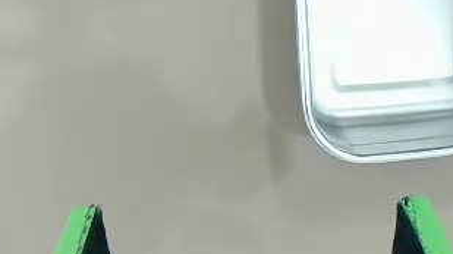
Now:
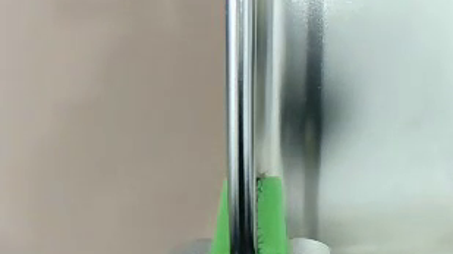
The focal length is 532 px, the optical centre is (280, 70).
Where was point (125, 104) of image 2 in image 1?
[209, 95]
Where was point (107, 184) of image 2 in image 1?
[178, 182]
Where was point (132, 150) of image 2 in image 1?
[211, 145]
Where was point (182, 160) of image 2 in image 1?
[265, 157]
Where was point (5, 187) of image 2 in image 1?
[52, 185]
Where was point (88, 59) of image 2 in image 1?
[174, 44]
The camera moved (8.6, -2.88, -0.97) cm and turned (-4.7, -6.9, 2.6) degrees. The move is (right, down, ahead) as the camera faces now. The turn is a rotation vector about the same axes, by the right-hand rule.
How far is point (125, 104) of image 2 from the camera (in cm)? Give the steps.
Same point in image 1: (209, 95)
Lens distortion: too large to triangulate
Estimated depth ≈ 29.6 cm
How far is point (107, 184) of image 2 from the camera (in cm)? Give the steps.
Same point in image 1: (178, 182)
Lens distortion: too large to triangulate
Estimated depth ≈ 30.6 cm
